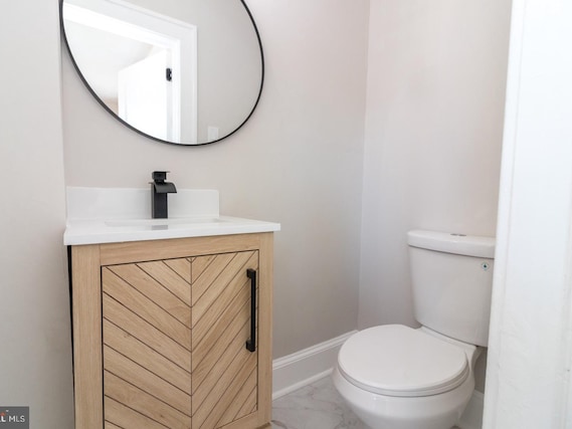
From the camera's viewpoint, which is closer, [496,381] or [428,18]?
[496,381]

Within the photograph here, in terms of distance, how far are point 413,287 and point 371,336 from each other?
0.36 meters

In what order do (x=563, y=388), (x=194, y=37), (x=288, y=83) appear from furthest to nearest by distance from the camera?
1. (x=288, y=83)
2. (x=194, y=37)
3. (x=563, y=388)

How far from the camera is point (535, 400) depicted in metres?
0.47

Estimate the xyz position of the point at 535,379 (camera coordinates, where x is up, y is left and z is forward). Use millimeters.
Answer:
(-232, -350, 464)

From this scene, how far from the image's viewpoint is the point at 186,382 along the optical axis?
90 cm

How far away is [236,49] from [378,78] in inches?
33.7

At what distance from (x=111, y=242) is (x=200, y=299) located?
11.1 inches

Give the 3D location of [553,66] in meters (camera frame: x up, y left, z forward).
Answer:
(0.20, -0.35, 0.44)

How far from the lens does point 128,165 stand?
118 centimetres

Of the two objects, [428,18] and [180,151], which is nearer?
[180,151]

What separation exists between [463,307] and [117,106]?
58.6 inches

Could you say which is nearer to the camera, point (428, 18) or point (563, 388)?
point (563, 388)

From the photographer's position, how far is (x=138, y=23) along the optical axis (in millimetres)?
1167

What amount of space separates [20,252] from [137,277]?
1.15 ft

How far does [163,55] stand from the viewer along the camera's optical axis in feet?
4.03

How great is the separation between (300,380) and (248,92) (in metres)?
1.44

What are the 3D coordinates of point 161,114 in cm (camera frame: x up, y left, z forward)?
(38, 48, 124)

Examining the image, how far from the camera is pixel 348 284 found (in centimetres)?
192

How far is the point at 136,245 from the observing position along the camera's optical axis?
812 mm

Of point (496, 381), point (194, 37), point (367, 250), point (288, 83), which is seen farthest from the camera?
point (367, 250)

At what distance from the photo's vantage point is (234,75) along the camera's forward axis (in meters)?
1.41

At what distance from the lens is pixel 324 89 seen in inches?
67.9
